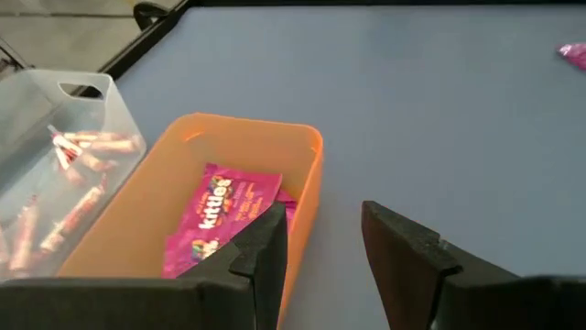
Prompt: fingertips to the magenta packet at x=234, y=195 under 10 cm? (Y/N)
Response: N

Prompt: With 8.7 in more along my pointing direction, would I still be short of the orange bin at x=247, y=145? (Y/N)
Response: N

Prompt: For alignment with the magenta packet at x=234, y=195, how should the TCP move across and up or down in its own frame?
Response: 6.2 cm left / 5.3 cm down

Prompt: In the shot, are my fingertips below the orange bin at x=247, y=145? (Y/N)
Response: Y

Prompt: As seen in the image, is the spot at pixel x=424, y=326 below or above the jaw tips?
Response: Below

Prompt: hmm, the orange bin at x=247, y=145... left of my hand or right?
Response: Left

